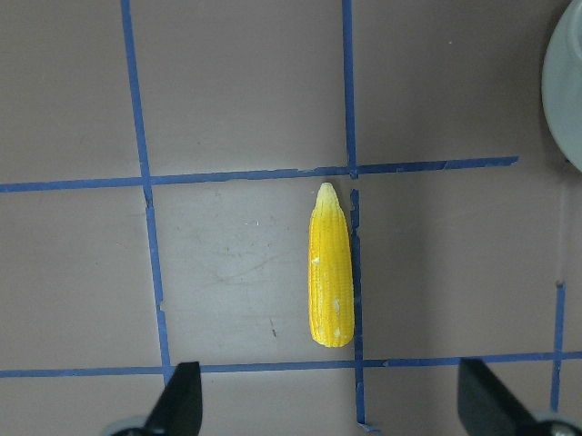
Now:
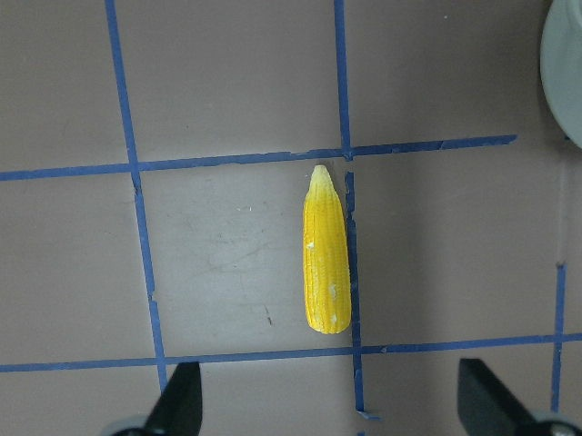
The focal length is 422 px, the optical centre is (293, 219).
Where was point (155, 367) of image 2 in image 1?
[161, 376]
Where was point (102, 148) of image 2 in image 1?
[116, 162]
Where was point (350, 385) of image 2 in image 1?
[352, 398]
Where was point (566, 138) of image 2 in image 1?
[567, 161]
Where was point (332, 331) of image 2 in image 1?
[335, 344]
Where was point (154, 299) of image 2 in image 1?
[161, 309]
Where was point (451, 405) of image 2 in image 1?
[451, 420]
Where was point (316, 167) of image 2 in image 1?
[323, 185]
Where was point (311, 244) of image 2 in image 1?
[316, 259]
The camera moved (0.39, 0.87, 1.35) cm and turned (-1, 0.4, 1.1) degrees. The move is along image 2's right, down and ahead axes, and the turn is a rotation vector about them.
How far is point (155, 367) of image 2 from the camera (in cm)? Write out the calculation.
Same point in image 1: (161, 376)
Lens distortion: small
Without the rotation = (161, 376) rotated by (1, -0.4, -1.1) degrees = (162, 371)
Shift in x = 162 − 155 = 7 px, too small to triangulate
Depth by eye ≈ 51.9 cm
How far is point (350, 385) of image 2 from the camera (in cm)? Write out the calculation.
Same point in image 1: (352, 398)
Lens distortion: small
Without the rotation = (352, 398) rotated by (1, -0.4, -1.1) degrees = (352, 388)
Shift in y = 388 − 385 = 3 px, too small to triangulate
Depth by eye ≈ 51.9 cm
